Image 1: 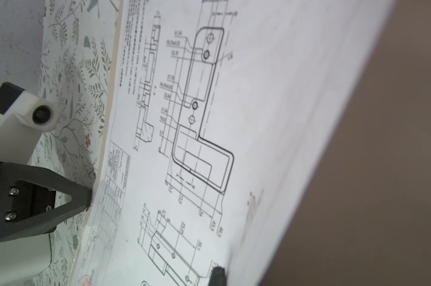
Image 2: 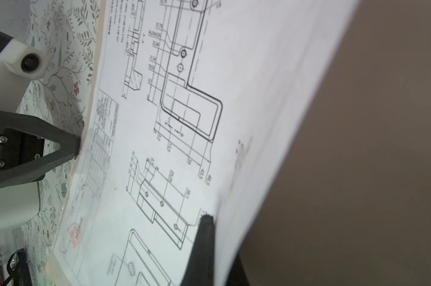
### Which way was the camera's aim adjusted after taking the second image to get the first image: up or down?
Up

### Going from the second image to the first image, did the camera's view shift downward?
No

